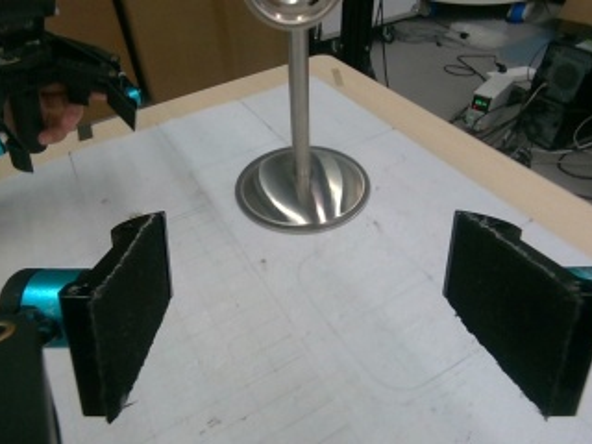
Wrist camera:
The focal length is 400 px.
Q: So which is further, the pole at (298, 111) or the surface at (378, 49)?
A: surface at (378, 49)
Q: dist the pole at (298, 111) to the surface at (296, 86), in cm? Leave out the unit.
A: 2.5
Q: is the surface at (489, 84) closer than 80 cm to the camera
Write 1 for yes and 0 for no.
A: 0
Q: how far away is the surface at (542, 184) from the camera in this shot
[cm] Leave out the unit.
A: 46.1
